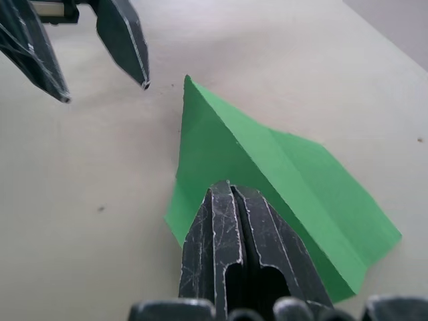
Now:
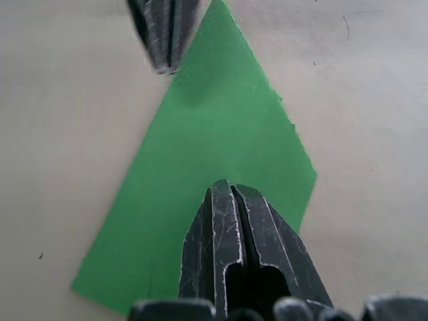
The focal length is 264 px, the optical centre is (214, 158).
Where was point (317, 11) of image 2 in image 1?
[173, 94]
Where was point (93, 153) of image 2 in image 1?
[26, 246]
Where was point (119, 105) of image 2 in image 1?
[40, 205]
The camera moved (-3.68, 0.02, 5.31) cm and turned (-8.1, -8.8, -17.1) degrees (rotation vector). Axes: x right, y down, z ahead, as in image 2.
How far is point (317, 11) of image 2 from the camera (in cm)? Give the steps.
Match in image 1: (173, 94)
Lens distortion: small
With the camera's turn undone = (173, 94) rotated by (8.1, 8.8, 17.1) degrees = (239, 50)
Shift in x = 239 - 317 = -78 px
Pixels from centre = 239 - 214 = 25 px
Depth = (focal length * move right - pixels from centre * move ahead) / shift = (264 * (-3.68) - 25 * 5.31) / (-78) = (-971.52 - 132.75) / (-78) = -1104.27 / (-78) = 14.2 cm
